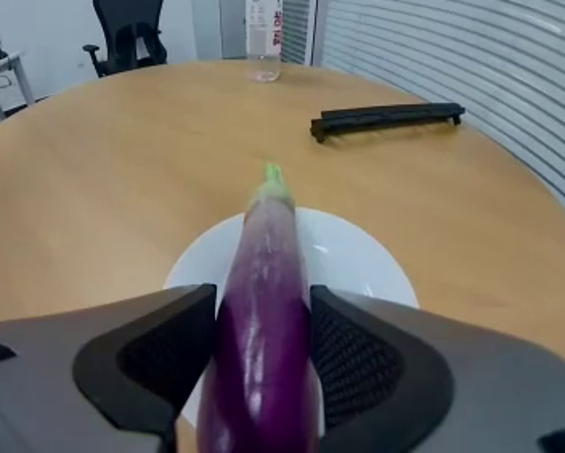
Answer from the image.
distance camera the long purple eggplant at (262, 357)
Tell me briefly.
=> It's roughly 3.6 inches from the lens.
How big is the depth gap between the black flat bar at (389, 119) and the small white plate at (357, 253)? Tell me briefly.
=> by 4.3 inches
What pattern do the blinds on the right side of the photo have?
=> They have horizontal stripes made by rows of slats.
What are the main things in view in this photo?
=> Eggplant, white plate, table, black bar, bottle, office chair, gripper fingers
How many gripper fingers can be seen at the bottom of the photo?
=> There are two gripper fingers.
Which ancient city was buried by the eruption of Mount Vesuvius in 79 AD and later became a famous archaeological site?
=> Pompeii
distance from the long purple eggplant at (262, 357) to the black flat bar at (389, 119)? Tell me briefly.
=> Roughly 12.3 inches.
